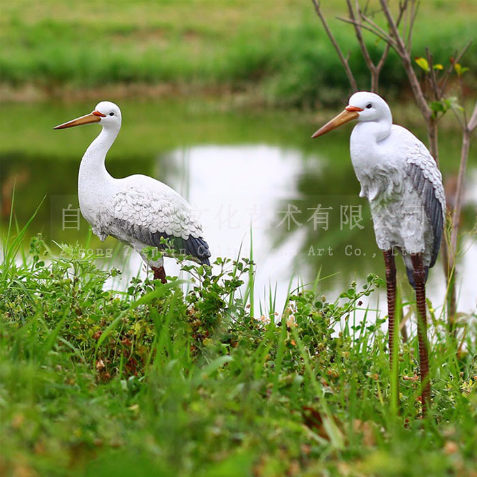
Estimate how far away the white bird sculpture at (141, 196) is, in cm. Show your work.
Endpoints: (54, 128), (165, 282)
Physical size ≈ 35.8 cm
Apparent size = √((165 - 54)² + (282 - 128)²) = 190 px
Focal length ≈ 5240 px
Distance = focal length × physical size / apparent size = 5240 × 35.8 / 190 = 987.3 cm
